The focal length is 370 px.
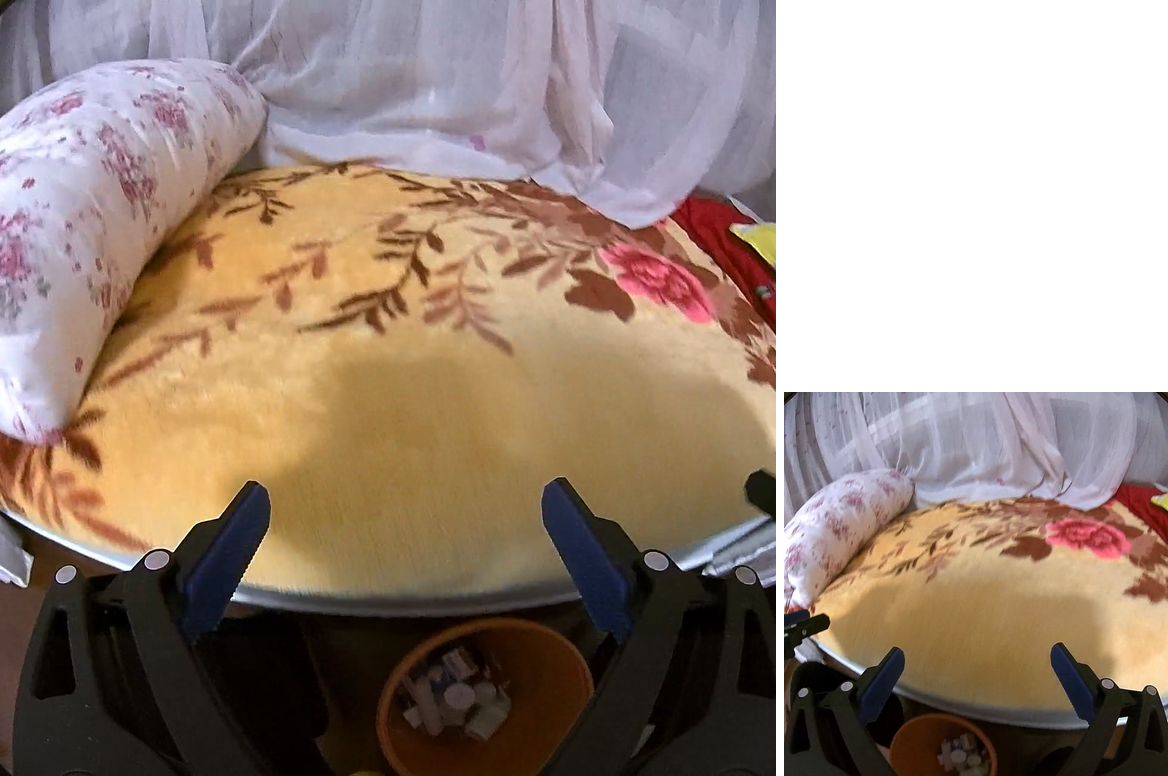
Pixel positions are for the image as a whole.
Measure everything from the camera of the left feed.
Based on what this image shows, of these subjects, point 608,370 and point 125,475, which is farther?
point 608,370

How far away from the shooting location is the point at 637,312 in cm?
34.9

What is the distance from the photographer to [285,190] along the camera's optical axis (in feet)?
1.651

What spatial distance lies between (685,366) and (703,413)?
78 millimetres

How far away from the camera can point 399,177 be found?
53.2 cm

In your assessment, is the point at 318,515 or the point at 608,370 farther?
the point at 608,370

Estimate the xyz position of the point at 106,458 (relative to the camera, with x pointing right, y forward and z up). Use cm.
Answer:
(-17.7, 17.7, -4.3)

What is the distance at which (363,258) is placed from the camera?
36.0 centimetres

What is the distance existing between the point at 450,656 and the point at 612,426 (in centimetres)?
47.1

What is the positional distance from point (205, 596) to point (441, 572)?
0.138 m

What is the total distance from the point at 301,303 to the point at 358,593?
238 mm

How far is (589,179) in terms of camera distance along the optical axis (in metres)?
0.517

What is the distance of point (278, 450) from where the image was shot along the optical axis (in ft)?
0.635

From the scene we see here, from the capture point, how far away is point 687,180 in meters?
0.421

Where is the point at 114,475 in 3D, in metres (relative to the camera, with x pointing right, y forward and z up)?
(-0.167, 0.173, -0.052)

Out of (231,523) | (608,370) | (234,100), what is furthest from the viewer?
(234,100)

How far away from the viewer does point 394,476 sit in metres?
0.190
